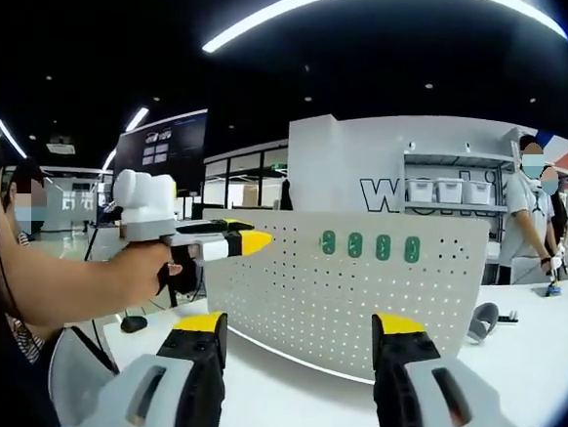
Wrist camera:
What's the z-distance of the spot at pixel column 283, row 200 from the camera in cm? Answer in JSON.
Answer: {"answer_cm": 297.3}
For this image, determine the depth of the spot at pixel column 157, row 259. Use cm. Answer in JSON.
Answer: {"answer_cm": 18.9}
Kindly provide the distance between the spot at pixel column 157, row 259 and the spot at pixel column 330, row 321. Use cm. Answer in JSON.
Answer: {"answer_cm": 34.2}
What's the distance from my viewpoint to the spot at pixel column 330, row 321 in cm? Answer in JSON.
Answer: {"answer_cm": 37.3}
Can you tell how far the spot at pixel column 208, row 299 is from the camera in cm? Answer in JSON.
Answer: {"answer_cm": 61.9}
Say the depth of the spot at pixel column 446, row 329. Use cm. Answer in JSON.
Answer: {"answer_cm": 23.7}
